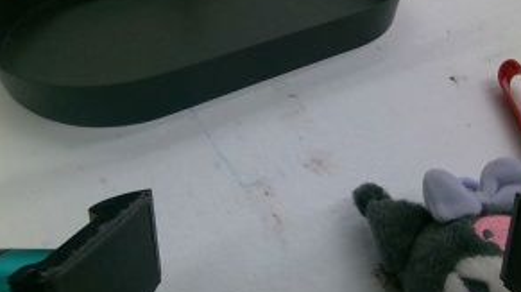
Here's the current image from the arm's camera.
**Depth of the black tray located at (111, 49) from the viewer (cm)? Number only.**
25.7

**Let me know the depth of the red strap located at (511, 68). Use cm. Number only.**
25.4

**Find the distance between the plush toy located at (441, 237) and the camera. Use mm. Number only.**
149

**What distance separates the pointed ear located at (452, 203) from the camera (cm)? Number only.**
15.4

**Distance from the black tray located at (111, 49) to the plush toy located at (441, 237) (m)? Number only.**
0.236

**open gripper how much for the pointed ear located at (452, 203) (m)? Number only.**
0.017

